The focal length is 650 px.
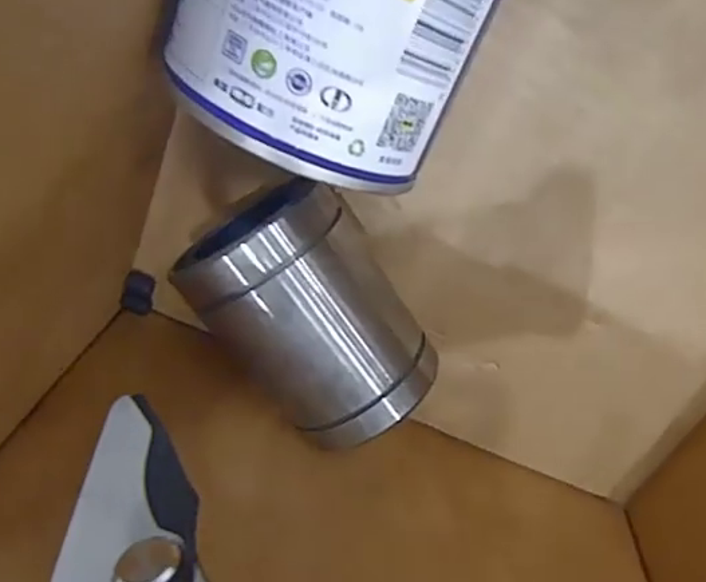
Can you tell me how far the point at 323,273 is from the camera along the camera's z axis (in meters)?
0.176

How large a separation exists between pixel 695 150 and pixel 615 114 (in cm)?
2.9

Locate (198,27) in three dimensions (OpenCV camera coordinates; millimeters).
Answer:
(-31, -52, 142)

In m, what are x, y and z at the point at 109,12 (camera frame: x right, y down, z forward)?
(-0.045, -0.052, 0.136)

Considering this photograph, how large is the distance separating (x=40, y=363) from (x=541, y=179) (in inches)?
5.89

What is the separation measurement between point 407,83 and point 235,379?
0.406 ft

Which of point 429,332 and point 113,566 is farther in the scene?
point 429,332

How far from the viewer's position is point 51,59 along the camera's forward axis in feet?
0.405

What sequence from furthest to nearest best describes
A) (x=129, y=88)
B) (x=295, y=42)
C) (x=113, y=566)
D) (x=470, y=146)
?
(x=470, y=146), (x=129, y=88), (x=295, y=42), (x=113, y=566)

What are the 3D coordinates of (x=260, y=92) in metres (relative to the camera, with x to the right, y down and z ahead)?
(-0.018, -0.039, 0.138)

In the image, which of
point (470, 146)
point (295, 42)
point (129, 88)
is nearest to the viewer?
point (295, 42)

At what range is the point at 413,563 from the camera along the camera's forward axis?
0.613ft

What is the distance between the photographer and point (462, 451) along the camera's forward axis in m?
0.244

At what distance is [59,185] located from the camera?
0.148 metres

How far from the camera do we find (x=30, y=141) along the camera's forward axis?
0.128m

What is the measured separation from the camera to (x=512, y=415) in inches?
9.50

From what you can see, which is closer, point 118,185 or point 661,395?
point 118,185

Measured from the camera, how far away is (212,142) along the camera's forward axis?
209mm

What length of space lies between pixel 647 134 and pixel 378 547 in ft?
0.500

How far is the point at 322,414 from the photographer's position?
19.1cm

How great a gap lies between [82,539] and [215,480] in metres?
0.092

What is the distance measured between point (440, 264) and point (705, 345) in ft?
0.348

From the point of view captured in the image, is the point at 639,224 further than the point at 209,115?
Yes
